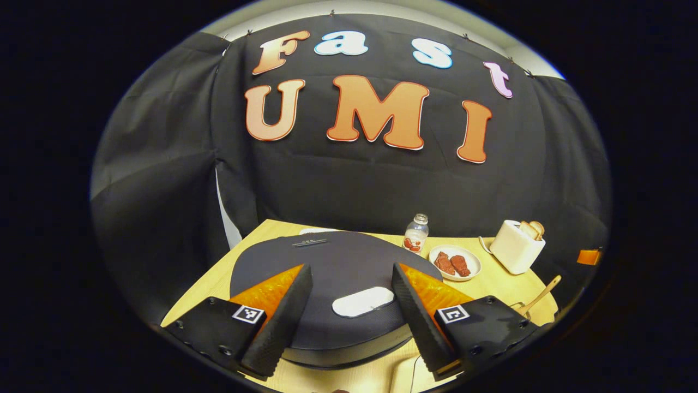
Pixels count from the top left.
Quick one: depth of the surface at <223, 127> in mm? Tell me briefly. -> The surface at <223, 127> appears at a camera distance of 674mm.
Give me the depth of the surface at <461, 146>. Answer in mm. Tell me briefly. -> The scene depth at the surface at <461, 146> is 576mm.
Which object has the greater depth, the small bottle seen at <416, 233> or the wooden table seen at <260, 236>? Use a full sentence. -> Of the small bottle seen at <416, 233> and the wooden table seen at <260, 236>, the more distant from the viewpoint is the wooden table.
Work out which of the rice cooker seen at <327, 267> and the surface at <378, 164> is closer to the camera. Use a full sentence. -> Comparing the rice cooker seen at <327, 267> with the surface at <378, 164>, the nearer to the camera is the rice cooker seen at <327, 267>.
Checking: how far is the surface at <464, 92> from my camera right now in mm? Use a full sentence. -> In this image, the depth of the surface at <464, 92> is roughly 477mm.
Would you say the surface at <427, 88> sits under 200mm away from the camera? -> nope
